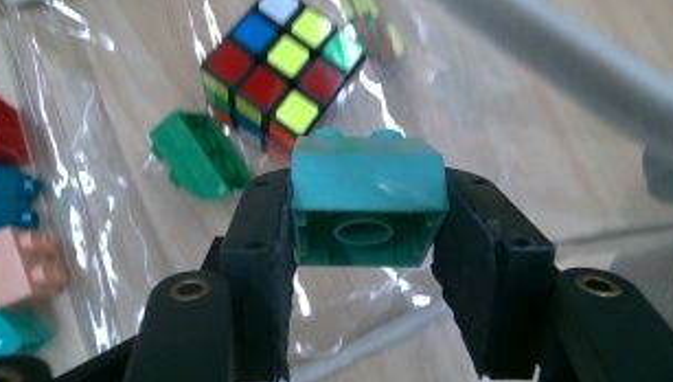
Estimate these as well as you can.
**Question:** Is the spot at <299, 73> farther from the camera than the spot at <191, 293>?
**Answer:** yep

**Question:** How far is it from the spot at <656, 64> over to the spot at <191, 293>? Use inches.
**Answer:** 13.7

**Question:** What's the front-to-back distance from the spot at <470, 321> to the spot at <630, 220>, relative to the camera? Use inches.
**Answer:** 8.0

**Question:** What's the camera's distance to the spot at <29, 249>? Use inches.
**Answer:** 8.1

